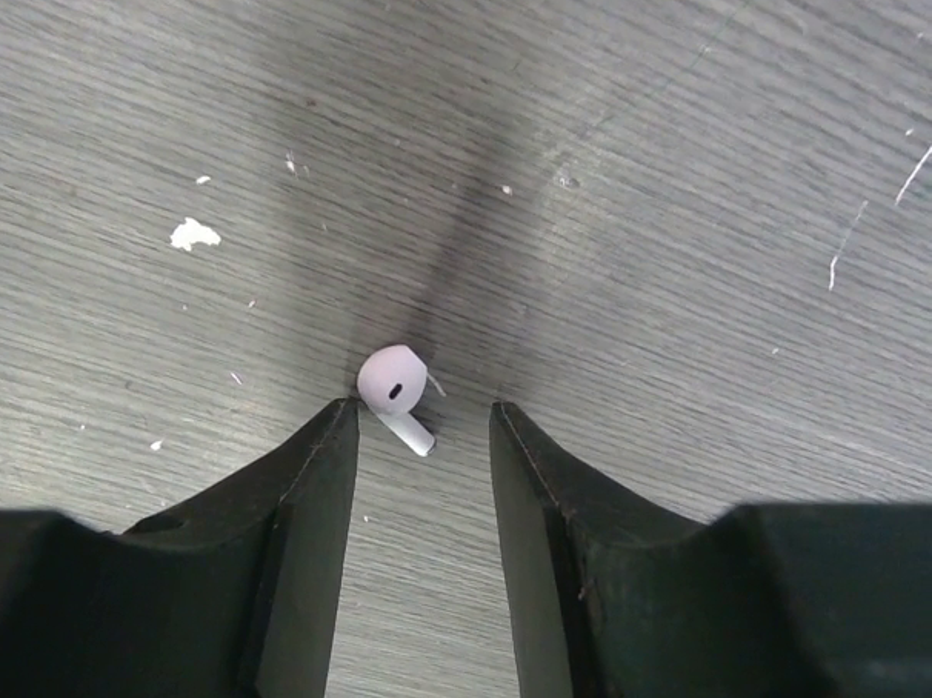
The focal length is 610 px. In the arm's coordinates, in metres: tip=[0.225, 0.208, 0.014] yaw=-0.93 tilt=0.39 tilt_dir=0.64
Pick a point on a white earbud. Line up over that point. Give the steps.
White earbud: at (392, 383)
Going straight down, the gripper lands at: (422, 403)
Offset right in the image ≈ -0.007 m
Offset up in the image ≈ 0.009 m
Image right, in the arm's axes = (cos(yaw), sin(yaw)) = (cos(-0.93), sin(-0.93)) = (0.598, -0.802)
Image up, in the arm's axes = (-sin(yaw), cos(yaw)) = (0.802, 0.598)
Move = offset right × image right + offset up × image up = -0.007 × (0.598, -0.802) + 0.009 × (0.802, 0.598) = (0.003, 0.011) m
Target = tip + move = (0.225, 0.208) + (0.003, 0.011) = (0.228, 0.219) m
Distance to move = √(0.003² + 0.011²) = 0.011 m
Lined up before the move (within 0.02 m)? 0.011 < 0.02, so yes
